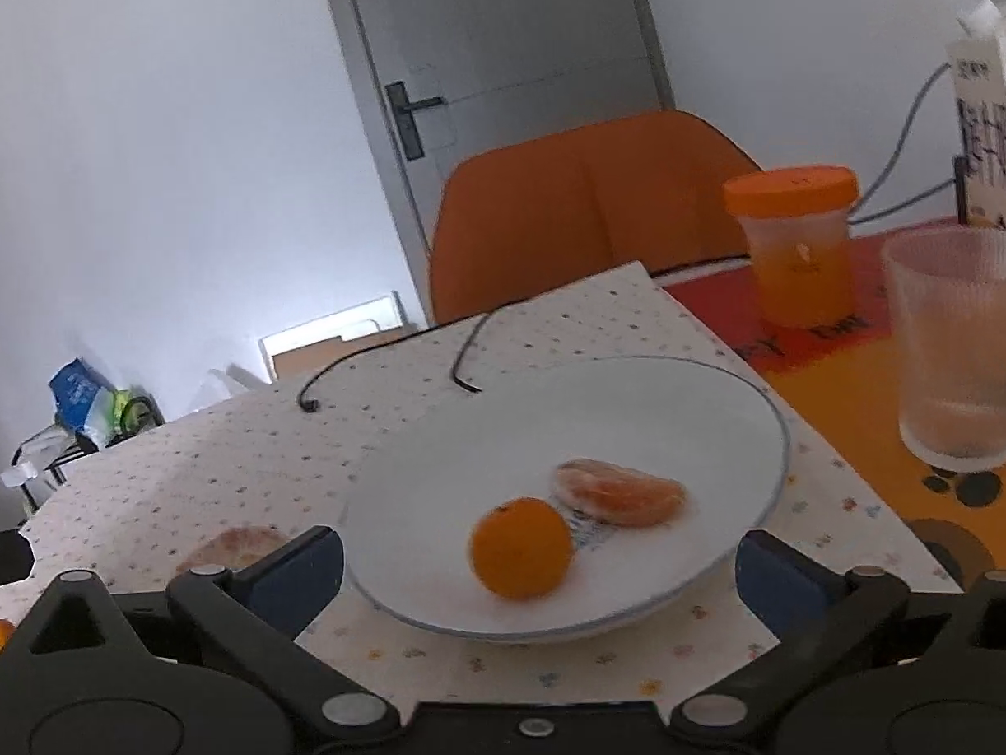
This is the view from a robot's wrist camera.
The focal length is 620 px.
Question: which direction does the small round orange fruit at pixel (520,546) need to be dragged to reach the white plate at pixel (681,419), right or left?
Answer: right

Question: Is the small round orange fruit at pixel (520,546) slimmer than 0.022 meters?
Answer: No

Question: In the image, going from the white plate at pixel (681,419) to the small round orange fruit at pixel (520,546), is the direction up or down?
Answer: down

